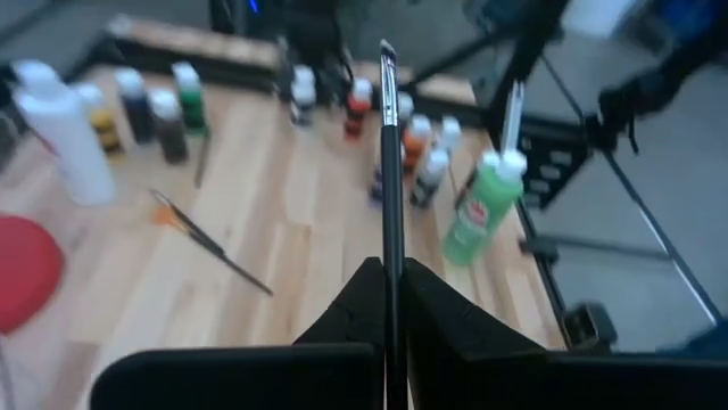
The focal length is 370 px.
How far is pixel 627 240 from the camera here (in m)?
1.90

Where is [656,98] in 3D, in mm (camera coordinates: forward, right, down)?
(654, 522, -198)

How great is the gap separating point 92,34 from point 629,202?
3359 millimetres

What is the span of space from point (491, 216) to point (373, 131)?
308 millimetres

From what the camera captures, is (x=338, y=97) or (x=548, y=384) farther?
(x=338, y=97)

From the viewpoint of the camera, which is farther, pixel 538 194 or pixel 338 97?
pixel 538 194

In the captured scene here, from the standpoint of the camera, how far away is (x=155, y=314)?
0.37 metres

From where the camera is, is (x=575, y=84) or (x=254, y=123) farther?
(x=575, y=84)

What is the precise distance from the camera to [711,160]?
267.2cm

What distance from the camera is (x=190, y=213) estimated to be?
1.525 ft

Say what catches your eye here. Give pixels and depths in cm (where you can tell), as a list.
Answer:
- brush (390,171): 11.0 cm
- paint bottles (420,154)

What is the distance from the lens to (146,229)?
43.7 centimetres

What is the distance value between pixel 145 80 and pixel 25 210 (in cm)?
30.9

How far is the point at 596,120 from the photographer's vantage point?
2.475 feet

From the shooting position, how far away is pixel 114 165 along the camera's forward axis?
0.49 m

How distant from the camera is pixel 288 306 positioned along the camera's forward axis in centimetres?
40.7

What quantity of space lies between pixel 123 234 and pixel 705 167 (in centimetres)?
345.7

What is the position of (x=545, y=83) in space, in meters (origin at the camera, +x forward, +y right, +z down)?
(2.956, 1.446, -1.008)
